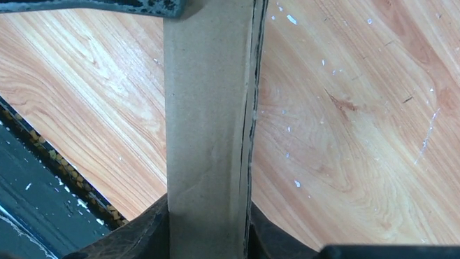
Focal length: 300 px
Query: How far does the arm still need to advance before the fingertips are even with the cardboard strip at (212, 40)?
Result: 10 mm
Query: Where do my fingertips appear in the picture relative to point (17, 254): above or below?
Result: above
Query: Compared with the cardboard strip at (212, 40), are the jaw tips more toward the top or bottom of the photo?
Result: bottom
